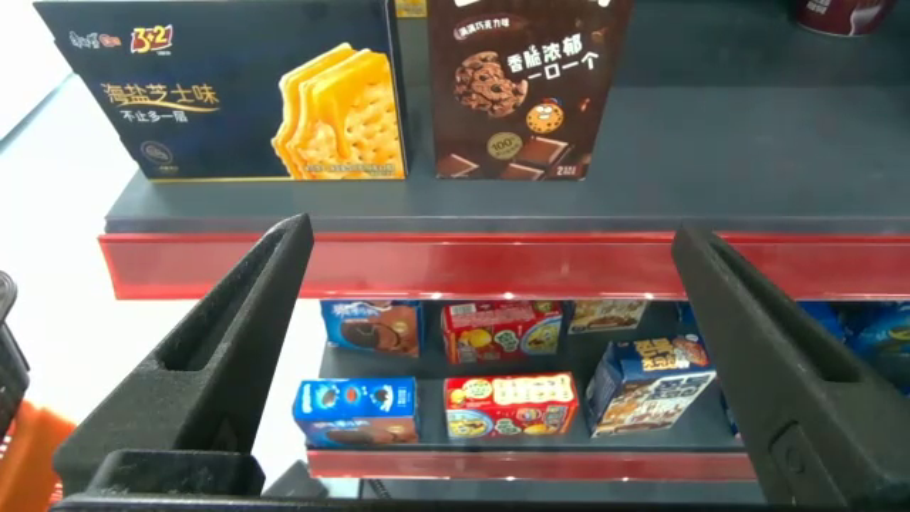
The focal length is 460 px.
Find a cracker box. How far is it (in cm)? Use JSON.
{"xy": [516, 404], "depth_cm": 53.3}
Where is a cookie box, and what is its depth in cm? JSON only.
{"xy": [351, 411], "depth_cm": 53.1}
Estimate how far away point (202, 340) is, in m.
0.087
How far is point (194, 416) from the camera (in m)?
0.071
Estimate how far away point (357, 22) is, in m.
0.225
